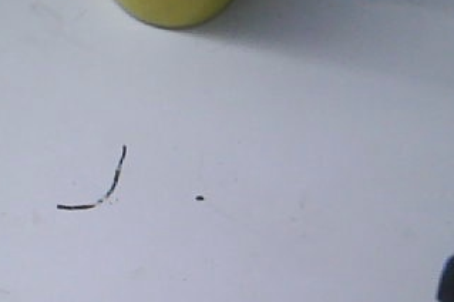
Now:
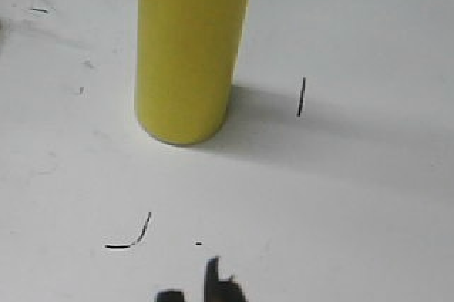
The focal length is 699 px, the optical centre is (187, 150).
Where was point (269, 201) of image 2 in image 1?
[309, 123]
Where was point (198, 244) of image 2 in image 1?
[199, 199]
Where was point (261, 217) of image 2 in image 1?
[295, 151]
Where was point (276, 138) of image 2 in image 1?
[324, 13]
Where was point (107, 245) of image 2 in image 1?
[60, 205]
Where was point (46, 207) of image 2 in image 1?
out of view
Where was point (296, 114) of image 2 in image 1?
out of view
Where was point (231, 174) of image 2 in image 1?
[251, 78]
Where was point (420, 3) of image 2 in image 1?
out of view
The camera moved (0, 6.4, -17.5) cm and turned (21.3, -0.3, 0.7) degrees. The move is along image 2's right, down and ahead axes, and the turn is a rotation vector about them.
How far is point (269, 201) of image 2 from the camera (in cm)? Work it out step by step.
Same point in image 1: (309, 123)
Lens distortion: small
Without the rotation = (309, 123) rotated by (-21.3, 0.3, -0.7) degrees = (321, 390)
Shift in y = 390 - 201 = 189 px
Pixels from centre = 390 - 150 = 240 px
Depth = (focal length × move down - pixels from centre × move ahead) / shift = (699 × 6.4 - 240 × (-17.5)) / 189 = (4473.6 - (-4200)) / 189 = 8673.6 / 189 = 45.9 cm
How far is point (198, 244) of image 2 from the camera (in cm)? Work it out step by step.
Same point in image 1: (199, 199)
Lens distortion: small
Without the rotation = (199, 199) rotated by (-21.3, 0.3, -0.7) degrees = (207, 480)
Shift in y = 480 - 244 = 236 px
Pixels from centre = 480 - 150 = 330 px
Depth = (focal length × move down - pixels from centre × move ahead) / shift = (699 × 6.4 - 330 × (-17.5)) / 236 = (4473.6 - (-5775)) / 236 = 10248.6 / 236 = 43.4 cm
